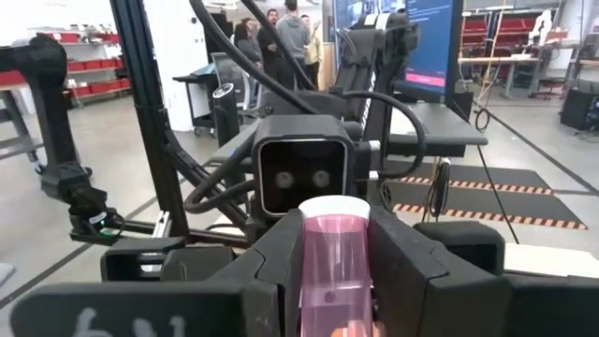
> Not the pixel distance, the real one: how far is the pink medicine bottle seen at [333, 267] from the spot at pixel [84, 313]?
Roughly 0.07 metres in a straight line.
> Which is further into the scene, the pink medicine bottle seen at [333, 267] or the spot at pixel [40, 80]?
I'd go with the spot at pixel [40, 80].
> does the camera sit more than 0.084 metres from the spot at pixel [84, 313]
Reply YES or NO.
NO.
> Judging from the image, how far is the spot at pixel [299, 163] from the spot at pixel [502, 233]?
The distance is about 2.27 metres.
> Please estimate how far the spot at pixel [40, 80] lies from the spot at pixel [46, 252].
Close to 1.91 metres.
